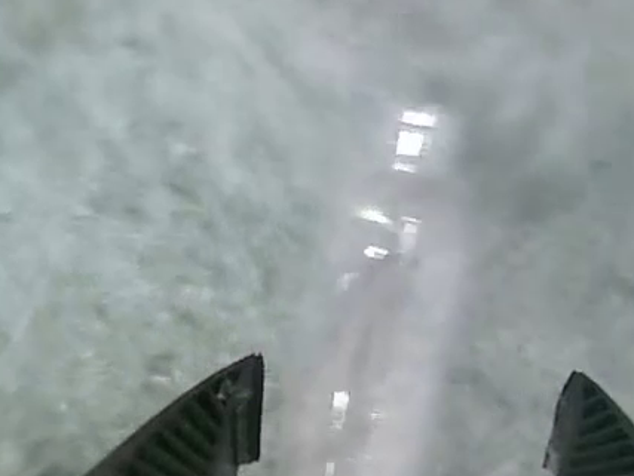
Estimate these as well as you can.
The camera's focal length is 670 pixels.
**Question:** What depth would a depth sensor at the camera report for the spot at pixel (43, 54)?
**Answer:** about 0.182 m

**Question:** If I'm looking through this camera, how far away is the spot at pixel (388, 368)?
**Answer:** about 0.212 m

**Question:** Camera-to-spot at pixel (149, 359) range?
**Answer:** about 0.207 m

